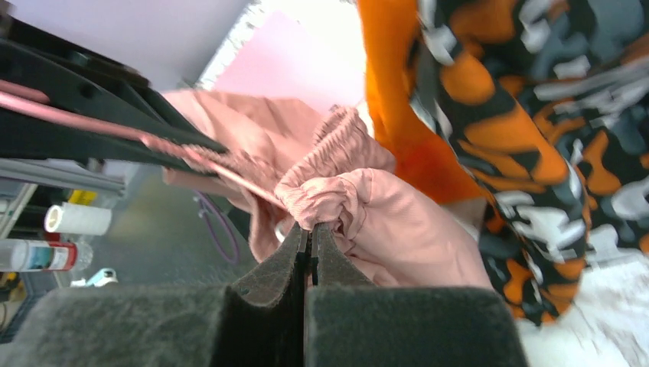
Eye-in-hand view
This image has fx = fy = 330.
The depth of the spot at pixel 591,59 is 16 cm.
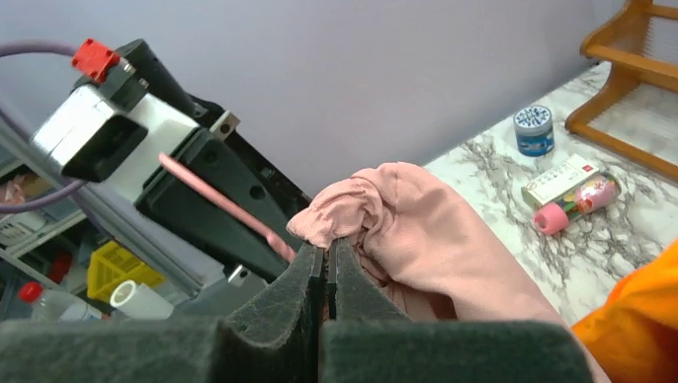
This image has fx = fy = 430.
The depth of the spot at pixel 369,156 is 88 cm.
